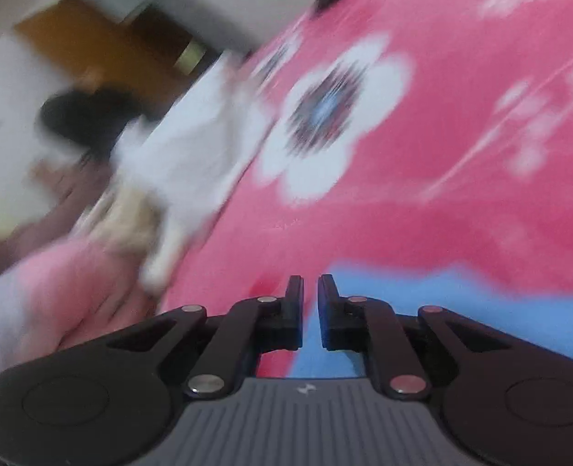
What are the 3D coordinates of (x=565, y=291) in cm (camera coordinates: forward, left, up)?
(9.2, -10.0, -2.3)

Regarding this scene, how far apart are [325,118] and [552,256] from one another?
0.268m

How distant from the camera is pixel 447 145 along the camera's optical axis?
178mm

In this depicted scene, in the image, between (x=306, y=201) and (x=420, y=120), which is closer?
(x=420, y=120)

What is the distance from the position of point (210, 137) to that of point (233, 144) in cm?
3.6

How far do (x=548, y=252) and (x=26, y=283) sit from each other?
0.611 metres

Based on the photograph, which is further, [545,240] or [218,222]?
[218,222]

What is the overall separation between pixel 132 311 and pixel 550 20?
2.042 ft

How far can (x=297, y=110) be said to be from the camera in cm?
40.5

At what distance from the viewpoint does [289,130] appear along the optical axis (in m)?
0.393

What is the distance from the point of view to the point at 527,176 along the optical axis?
12.6 cm

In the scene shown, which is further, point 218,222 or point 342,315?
point 218,222

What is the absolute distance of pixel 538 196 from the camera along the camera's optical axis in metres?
0.117

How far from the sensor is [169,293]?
18.08 inches

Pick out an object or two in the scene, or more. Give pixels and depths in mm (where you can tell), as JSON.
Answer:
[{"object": "blanket", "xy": [461, 149], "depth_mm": 168}, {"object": "blue cloth", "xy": [507, 324]}]

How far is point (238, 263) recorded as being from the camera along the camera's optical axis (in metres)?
0.330

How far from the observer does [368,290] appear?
0.177m

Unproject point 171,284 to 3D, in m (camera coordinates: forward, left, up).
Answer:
(0.464, 0.163, -0.074)
